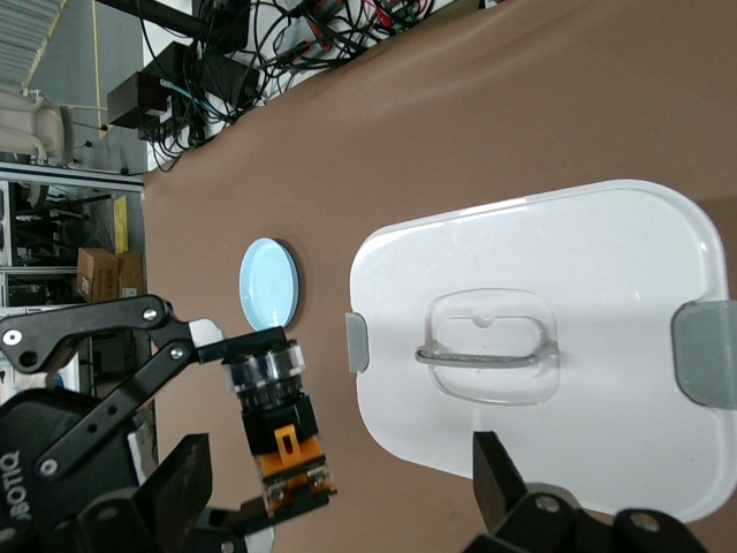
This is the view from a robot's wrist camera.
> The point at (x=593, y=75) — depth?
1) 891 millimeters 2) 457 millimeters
2
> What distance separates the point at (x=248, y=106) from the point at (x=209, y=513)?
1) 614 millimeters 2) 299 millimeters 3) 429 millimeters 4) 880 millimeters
4
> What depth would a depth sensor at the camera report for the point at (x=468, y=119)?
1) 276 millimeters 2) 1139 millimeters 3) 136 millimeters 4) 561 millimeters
4
